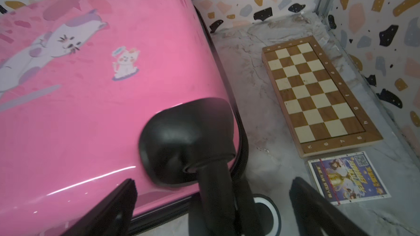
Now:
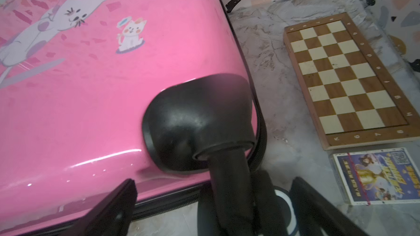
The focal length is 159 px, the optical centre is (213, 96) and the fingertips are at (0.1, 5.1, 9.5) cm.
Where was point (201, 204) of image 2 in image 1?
[191, 213]
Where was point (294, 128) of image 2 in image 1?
[274, 138]
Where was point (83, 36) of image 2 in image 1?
[78, 63]
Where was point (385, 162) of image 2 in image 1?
[349, 165]
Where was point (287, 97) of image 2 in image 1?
[267, 110]
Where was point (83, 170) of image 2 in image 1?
[84, 188]
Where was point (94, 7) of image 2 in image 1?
[88, 36]
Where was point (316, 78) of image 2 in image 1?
[290, 93]
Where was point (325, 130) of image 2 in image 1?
[300, 140]
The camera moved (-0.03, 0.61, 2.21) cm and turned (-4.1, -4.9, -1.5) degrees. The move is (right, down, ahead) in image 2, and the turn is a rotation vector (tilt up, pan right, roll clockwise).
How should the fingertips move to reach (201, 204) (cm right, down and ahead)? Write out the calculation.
Match in image 1: (191, 213)
Lens distortion: small, but non-square pixels can throw off triangulation
Estimated depth ≈ 10.8 cm
Right of the camera ≈ -0.9 cm
Down from the camera ≈ 6.9 cm
Offset = (right, down, depth) - fingertips = (-0.9, 6.9, 10.8) - (0.1, 5.1, 9.5) = (-1.0, 1.8, 1.3) cm
Would closing now pinch that exact spot? no
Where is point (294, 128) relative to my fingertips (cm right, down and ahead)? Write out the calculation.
Match in image 1: (274, 138)
Lens distortion: small
Corrected for the turn = (274, 138) rotated by (4.1, 4.9, 1.5) degrees = (288, 129)
Shift in x = 288 - 294 = -6 px, too small to triangulate
Estimated depth ≈ 27.9 cm
Right of the camera ≈ 14.2 cm
Down from the camera ≈ 5.2 cm
Offset = (right, down, depth) - fingertips = (14.2, 5.2, 27.9) - (0.1, 5.1, 9.5) = (14.1, 0.1, 18.4) cm
Would closing now pinch that exact spot? no
